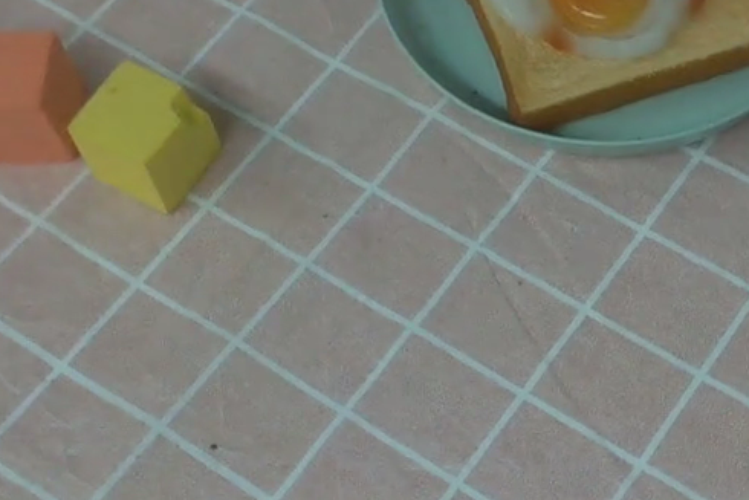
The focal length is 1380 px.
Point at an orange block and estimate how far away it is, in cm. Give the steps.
Position in the image: (14, 90)
Opposite edges: (17, 31), (17, 162)
Apparent size = 162 - 31 = 131 px
Actual size: about 4.9 cm
Depth = focal length * actual size / apparent size = 1380 * 4.9 / 131 = 51.6 cm
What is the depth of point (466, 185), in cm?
52.7
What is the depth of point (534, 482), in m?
0.471
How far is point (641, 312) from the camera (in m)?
0.499
